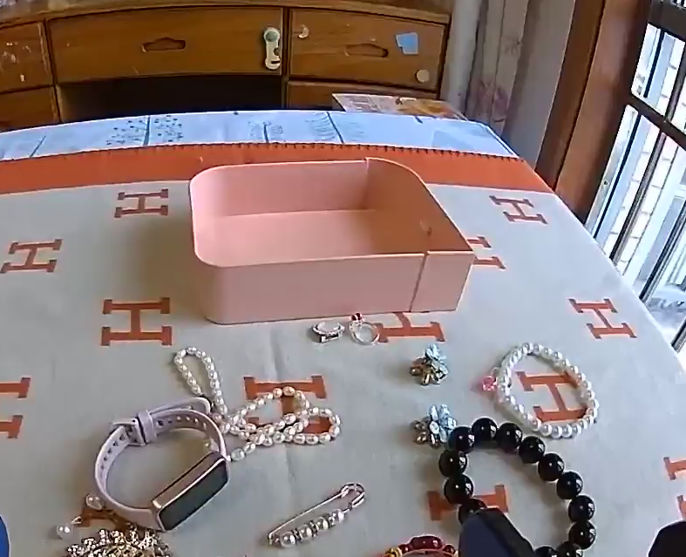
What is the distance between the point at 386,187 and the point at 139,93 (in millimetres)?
915

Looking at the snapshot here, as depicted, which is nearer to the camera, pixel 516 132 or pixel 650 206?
pixel 650 206

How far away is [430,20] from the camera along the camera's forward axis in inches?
41.10

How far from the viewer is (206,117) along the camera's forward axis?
0.603 metres

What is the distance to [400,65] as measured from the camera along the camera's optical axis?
1.106 metres

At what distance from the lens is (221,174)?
402 millimetres

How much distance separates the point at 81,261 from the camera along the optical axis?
0.366 m

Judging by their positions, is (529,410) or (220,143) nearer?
(529,410)

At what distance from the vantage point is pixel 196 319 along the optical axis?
1.092 feet

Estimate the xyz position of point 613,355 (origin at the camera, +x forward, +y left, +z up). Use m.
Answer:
(0.365, -0.206, -0.048)

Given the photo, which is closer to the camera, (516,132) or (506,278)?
(506,278)

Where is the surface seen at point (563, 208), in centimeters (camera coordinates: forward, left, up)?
(52.9, -23.4, 7.8)

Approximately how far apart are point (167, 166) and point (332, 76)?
711mm

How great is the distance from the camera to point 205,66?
1.050m

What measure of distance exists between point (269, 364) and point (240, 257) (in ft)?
0.347

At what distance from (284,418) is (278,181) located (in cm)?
21.2

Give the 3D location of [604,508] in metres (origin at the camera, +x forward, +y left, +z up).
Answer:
(0.262, -0.157, -0.121)

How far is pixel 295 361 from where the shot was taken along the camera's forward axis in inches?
12.46

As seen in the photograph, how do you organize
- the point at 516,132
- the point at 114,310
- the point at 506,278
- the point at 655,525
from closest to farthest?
1. the point at 655,525
2. the point at 114,310
3. the point at 506,278
4. the point at 516,132

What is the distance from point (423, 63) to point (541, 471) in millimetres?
1015

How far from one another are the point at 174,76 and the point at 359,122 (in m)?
0.613

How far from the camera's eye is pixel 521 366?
0.341m

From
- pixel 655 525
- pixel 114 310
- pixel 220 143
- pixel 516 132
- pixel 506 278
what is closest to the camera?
pixel 655 525
